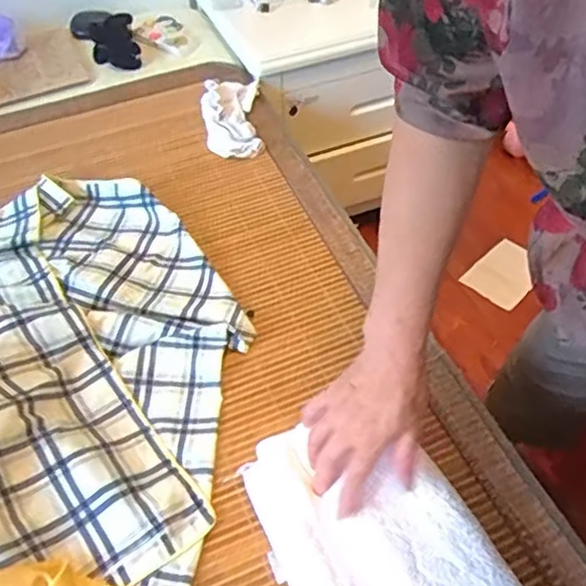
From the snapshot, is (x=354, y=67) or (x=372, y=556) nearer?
(x=372, y=556)

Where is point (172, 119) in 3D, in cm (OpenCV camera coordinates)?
(-20.2, -29.1, 103.0)

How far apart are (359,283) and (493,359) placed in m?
0.64

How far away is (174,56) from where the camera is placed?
1177 millimetres

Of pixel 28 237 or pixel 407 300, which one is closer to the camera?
pixel 407 300

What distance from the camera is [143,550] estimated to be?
0.56 meters

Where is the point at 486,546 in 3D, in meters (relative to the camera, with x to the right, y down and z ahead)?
(0.160, 0.209, 0.507)

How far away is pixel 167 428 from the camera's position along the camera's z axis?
657mm

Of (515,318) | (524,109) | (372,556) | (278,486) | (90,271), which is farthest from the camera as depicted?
(515,318)

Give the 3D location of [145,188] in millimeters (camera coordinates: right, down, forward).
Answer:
(-203, -144, 848)

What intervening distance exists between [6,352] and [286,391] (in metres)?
0.31

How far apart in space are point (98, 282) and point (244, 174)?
29.7 centimetres

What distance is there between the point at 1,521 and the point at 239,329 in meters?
0.32

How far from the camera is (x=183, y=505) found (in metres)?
0.59

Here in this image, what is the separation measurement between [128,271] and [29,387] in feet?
0.65

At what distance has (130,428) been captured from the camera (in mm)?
656

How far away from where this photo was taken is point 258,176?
0.94 m

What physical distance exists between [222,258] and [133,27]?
2.145 feet

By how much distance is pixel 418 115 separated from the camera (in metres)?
0.43

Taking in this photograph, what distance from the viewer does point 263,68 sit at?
1.07m

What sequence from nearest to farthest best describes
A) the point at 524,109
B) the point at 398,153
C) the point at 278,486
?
the point at 524,109 → the point at 398,153 → the point at 278,486

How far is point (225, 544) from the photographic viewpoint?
576 millimetres

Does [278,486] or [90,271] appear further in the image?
[90,271]
